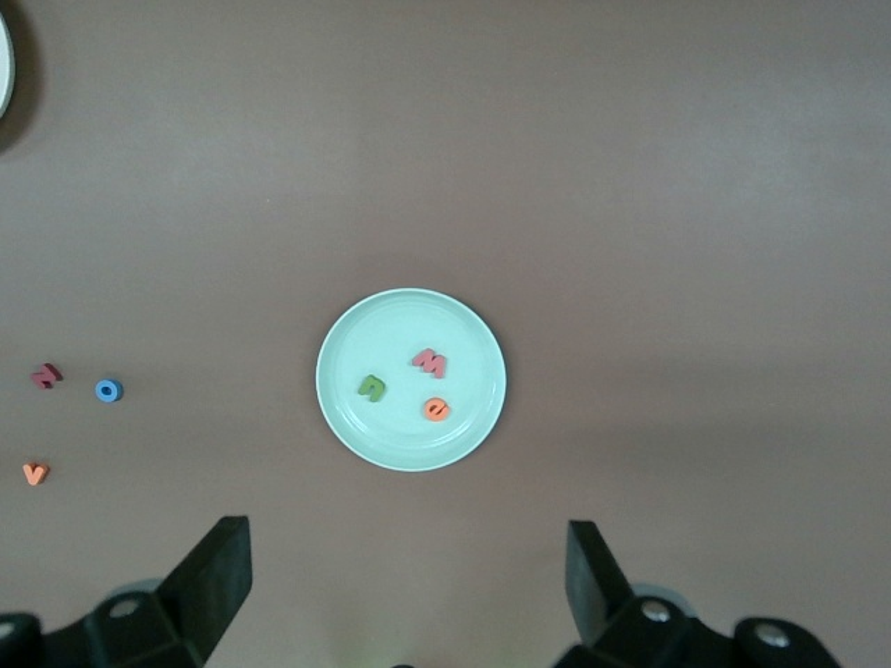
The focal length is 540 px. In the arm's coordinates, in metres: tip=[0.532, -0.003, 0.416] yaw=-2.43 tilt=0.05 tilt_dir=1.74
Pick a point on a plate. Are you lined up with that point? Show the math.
Plate: at (384, 355)
Spot straight below the gripper: (445, 329)
Gap right in the picture ≈ -0.066 m
Gap up in the picture ≈ -0.028 m
Picture right, in the arm's axes = (cos(yaw), sin(yaw)) = (cos(-2.43), sin(-2.43)) = (-0.757, -0.653)
Picture up, in the arm's axes = (-sin(yaw), cos(yaw)) = (0.653, -0.757)
Move = gap right * picture right + gap up * picture up = -0.066 * (-0.757, -0.653) + (-0.028) * (0.653, -0.757) = (0.032, 0.064) m
New position = tip + move = (0.532, -0.003) + (0.032, 0.064) = (0.564, 0.061) m
Distance to move = sqrt(0.032^2 + 0.064^2) = 0.072 m
Lined up (within 0.02 m)? 0.072 >= 0.02, so no
